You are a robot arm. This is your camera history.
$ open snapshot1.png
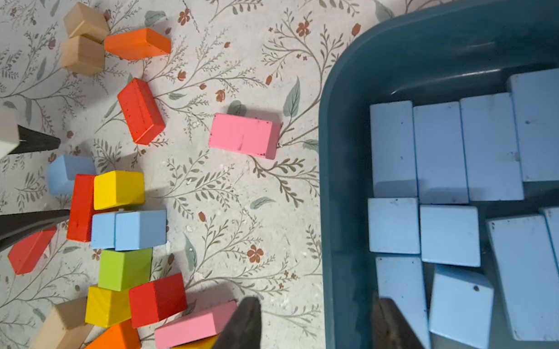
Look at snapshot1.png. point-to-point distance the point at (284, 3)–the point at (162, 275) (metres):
0.259
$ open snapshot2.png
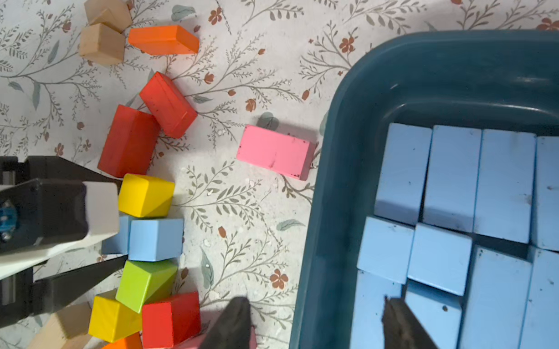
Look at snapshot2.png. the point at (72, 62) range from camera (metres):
0.392
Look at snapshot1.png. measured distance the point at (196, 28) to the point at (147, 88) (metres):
0.078
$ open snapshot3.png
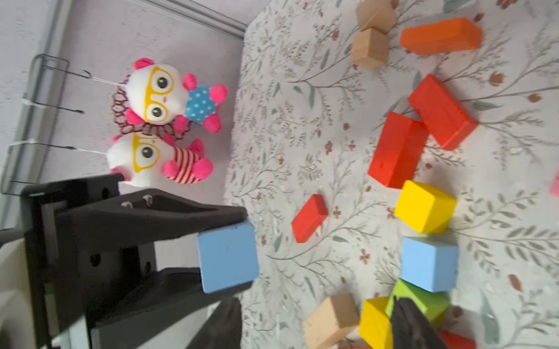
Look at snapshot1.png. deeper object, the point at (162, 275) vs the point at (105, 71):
point at (105, 71)
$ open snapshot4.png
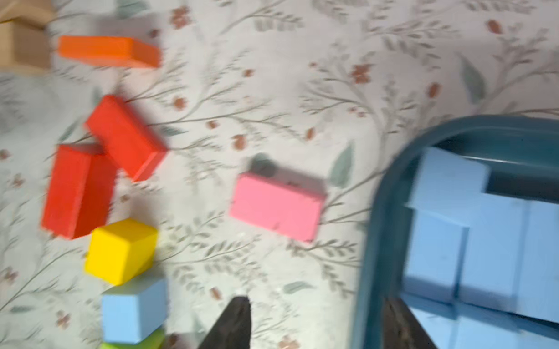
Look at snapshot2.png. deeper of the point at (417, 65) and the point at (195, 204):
point at (195, 204)
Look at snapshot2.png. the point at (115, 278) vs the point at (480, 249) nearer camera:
point at (480, 249)
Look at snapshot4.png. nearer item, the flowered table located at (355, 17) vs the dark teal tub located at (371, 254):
dark teal tub
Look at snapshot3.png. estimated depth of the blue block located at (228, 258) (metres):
0.167
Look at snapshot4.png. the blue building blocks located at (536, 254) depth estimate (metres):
0.155
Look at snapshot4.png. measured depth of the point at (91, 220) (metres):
0.253
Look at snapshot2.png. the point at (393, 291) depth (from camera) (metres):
0.183
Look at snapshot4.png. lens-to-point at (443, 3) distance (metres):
0.174
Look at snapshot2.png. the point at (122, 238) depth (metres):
0.281
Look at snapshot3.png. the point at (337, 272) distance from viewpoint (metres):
0.349
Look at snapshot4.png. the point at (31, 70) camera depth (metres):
0.263
